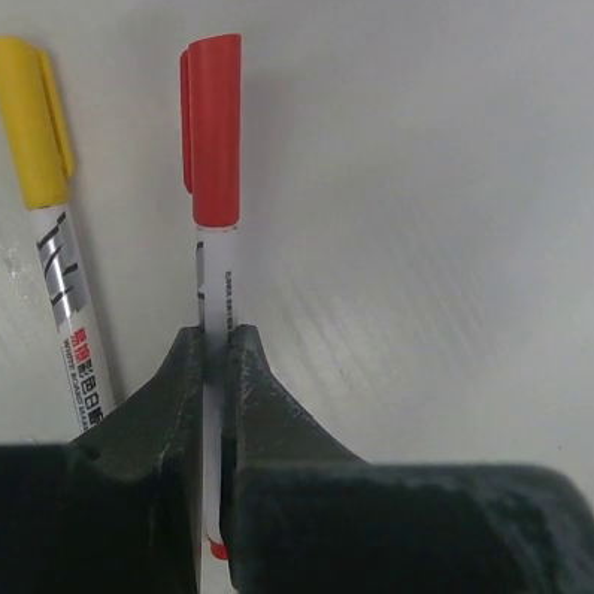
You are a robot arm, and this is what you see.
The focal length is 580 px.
<question>Once the photo is flipped left to right, which side of the frame holds the pen barrel at 61,264, right or left?</question>
<answer>right</answer>
<question>Is the yellow cap at 18,67's pixel x-coordinate less than half the image width?</question>
<answer>yes</answer>
<question>Suppose a coordinate system puts the yellow cap at 18,67 at a higher x than the red cap at 211,57. Toward which image side, left or right, does x increase?</question>
<answer>left</answer>
<question>If the pen barrel at 61,264 were pushed sideways toward the image's nearest edge, would it go left or right?</question>
<answer>left</answer>
<question>After a quarter turn clockwise of the image, which of the red cap at 211,57 or the pen barrel at 61,264 lies closer to the right edge?</question>
<answer>the red cap</answer>
